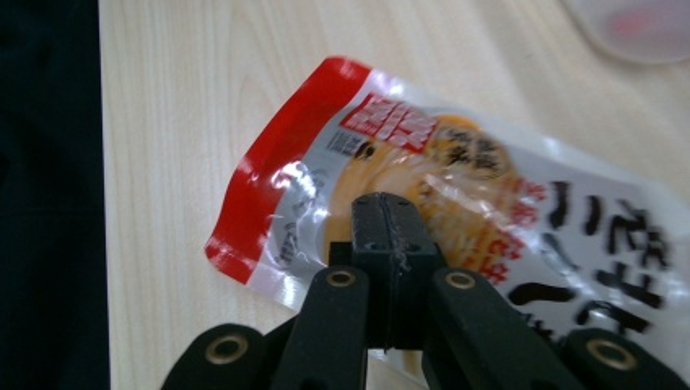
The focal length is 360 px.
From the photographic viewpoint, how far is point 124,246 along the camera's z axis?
133mm

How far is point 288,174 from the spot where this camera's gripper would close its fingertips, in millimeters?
32

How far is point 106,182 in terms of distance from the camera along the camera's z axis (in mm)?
143

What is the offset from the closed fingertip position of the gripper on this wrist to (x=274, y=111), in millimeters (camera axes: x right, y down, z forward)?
(-38, -41, 34)

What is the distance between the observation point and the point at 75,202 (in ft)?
0.62

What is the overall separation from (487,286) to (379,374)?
4.0 cm

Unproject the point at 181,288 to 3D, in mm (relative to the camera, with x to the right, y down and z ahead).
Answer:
(-58, 33, 126)

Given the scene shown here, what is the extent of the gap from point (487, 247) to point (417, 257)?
0.03 meters

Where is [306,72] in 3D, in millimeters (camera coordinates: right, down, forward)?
(-16, -52, 151)

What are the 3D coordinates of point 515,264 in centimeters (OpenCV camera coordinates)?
(4.3, 1.7, 8.9)

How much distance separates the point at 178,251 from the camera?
131mm

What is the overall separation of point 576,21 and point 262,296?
0.16 meters

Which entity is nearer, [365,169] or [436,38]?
[365,169]

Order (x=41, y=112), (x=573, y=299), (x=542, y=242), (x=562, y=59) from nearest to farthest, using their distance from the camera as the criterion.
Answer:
1. (x=573, y=299)
2. (x=542, y=242)
3. (x=562, y=59)
4. (x=41, y=112)

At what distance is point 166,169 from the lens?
142mm

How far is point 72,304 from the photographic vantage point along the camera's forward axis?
182 mm

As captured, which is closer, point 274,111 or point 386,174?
point 386,174

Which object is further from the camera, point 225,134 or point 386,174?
point 225,134

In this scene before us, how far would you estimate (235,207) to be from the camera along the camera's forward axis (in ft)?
0.41

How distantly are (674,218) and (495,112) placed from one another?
0.216 feet

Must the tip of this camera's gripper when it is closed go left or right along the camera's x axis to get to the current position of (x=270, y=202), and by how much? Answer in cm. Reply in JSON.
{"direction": "left", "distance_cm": 3.4}

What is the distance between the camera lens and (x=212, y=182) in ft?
0.45

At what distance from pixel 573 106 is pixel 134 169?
175mm

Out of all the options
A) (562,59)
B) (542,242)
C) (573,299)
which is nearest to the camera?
(573,299)

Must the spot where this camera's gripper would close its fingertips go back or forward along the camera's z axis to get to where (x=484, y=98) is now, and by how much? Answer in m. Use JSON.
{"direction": "forward", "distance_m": 0.026}

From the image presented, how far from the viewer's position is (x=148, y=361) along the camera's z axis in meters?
0.12
